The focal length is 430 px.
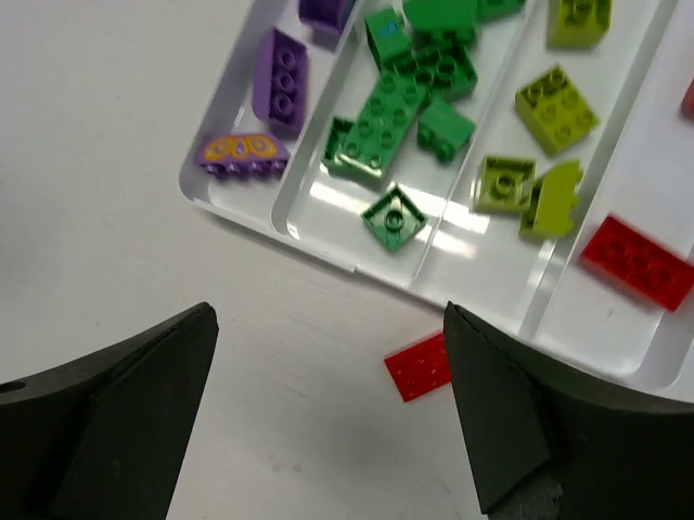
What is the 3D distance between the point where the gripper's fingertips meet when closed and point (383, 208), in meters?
0.151

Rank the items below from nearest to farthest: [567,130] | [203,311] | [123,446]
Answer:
[123,446] < [203,311] < [567,130]

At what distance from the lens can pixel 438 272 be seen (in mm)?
295

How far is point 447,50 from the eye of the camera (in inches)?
10.91

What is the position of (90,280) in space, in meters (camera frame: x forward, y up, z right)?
(0.332, -0.011, -0.202)

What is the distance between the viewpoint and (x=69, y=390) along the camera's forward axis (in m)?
0.074

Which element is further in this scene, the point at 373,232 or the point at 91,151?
the point at 91,151

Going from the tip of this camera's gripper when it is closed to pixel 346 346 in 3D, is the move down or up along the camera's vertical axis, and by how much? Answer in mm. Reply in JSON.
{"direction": "down", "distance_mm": 40}

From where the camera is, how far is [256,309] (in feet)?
1.029

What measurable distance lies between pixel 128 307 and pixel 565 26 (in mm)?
368

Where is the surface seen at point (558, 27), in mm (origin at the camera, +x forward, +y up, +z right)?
(269, 153, 135)

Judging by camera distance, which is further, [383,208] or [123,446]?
[383,208]

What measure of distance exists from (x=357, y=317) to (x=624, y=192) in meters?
0.199

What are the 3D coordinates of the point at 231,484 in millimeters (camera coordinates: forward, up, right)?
(312, -162, -86)

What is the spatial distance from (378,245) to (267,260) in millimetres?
83

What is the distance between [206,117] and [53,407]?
0.251 metres

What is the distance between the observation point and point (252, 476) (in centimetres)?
31.0

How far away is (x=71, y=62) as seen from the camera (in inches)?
13.39

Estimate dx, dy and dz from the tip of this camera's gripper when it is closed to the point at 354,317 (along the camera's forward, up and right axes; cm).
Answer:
(15.5, -2.0, 1.1)

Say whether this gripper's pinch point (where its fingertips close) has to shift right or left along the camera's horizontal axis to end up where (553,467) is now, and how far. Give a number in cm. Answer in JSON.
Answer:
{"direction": "right", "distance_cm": 4.2}

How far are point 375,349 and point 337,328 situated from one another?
31 millimetres

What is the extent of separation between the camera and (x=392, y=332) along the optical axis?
0.986 ft

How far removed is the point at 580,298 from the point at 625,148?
0.105 metres

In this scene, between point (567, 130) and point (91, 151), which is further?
point (91, 151)

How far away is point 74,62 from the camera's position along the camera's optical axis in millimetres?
340

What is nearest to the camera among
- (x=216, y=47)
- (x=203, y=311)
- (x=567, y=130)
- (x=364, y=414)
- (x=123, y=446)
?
(x=123, y=446)

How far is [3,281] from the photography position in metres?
0.342
